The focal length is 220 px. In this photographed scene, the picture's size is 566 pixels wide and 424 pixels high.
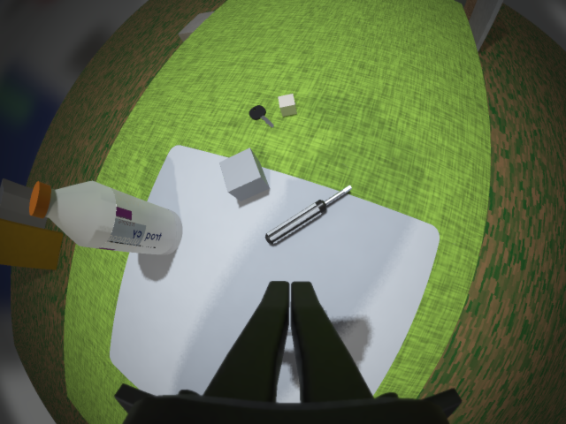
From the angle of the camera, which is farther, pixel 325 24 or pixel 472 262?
pixel 325 24

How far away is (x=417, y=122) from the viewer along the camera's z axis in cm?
26.1

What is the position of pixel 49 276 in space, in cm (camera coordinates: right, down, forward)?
(-232.4, 64.8, 127.5)

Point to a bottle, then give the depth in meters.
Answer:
[108,218], 0.165 meters

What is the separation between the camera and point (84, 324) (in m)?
0.302

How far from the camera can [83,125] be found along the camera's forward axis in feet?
5.158

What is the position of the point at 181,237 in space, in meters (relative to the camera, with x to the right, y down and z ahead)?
(-0.141, 0.035, 0.287)

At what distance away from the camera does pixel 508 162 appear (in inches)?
30.61

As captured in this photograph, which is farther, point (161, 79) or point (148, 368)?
point (161, 79)

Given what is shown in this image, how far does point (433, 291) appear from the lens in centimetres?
21.5

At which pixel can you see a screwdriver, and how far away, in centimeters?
(302, 218), 24.6 centimeters

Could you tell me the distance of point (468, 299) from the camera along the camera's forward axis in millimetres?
716

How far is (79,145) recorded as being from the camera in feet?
4.938

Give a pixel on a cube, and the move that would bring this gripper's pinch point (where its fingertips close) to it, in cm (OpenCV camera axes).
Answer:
[243, 175], offset (-4.7, -8.1, 13.9)

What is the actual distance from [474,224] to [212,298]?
0.359 metres

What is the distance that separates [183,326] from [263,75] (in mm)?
409

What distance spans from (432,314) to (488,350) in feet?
3.621

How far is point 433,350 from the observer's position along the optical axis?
0.197 metres

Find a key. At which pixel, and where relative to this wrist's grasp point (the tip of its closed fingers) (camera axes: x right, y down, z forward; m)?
(260,115), offset (-0.036, -0.182, 0.200)

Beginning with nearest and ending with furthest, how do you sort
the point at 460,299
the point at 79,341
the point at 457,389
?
the point at 460,299, the point at 79,341, the point at 457,389

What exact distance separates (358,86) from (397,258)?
9.99 inches
